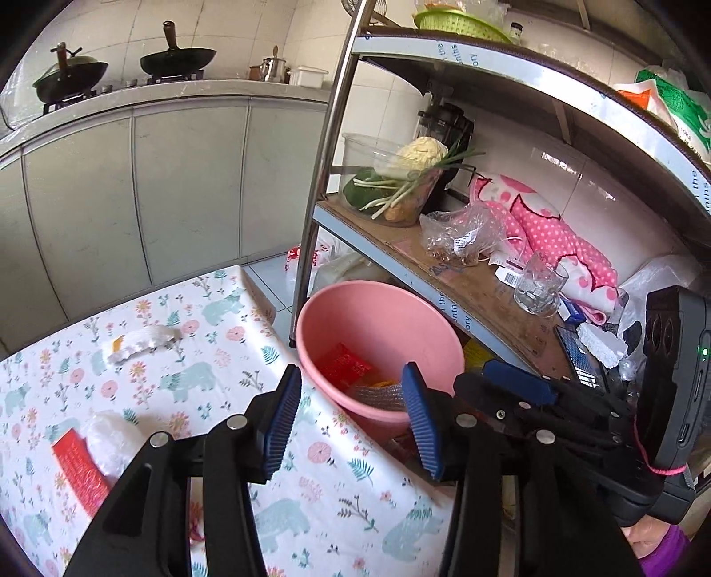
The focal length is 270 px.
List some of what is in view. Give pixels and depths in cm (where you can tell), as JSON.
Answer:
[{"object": "red wrapper", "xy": [349, 366], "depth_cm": 46.1}, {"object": "white wad", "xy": [116, 444]}, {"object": "floral tablecloth", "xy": [311, 488], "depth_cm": 19.6}, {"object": "red packet", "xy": [82, 475]}, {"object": "pink bucket", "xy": [378, 320], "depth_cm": 45.6}]

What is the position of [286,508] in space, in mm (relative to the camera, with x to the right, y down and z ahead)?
(-56, 174, 177)

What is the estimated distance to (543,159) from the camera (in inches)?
20.01

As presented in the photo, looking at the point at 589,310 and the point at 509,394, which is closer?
the point at 509,394

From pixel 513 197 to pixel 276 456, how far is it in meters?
0.698

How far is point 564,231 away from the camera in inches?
18.63

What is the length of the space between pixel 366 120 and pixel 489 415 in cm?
103.2

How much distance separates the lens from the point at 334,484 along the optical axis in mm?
203

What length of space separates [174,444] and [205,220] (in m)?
0.998

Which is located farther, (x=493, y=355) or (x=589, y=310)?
(x=589, y=310)

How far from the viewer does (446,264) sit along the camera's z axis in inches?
18.51

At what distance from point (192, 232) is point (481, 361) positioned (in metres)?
1.029

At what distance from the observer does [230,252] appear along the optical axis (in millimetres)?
1045

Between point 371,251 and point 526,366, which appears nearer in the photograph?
point 526,366

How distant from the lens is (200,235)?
886 mm

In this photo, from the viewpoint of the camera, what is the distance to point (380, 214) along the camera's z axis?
52.6cm

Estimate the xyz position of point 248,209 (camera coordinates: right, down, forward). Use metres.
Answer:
(-0.410, -0.360, 0.972)

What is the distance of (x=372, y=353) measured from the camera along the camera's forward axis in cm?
48.8
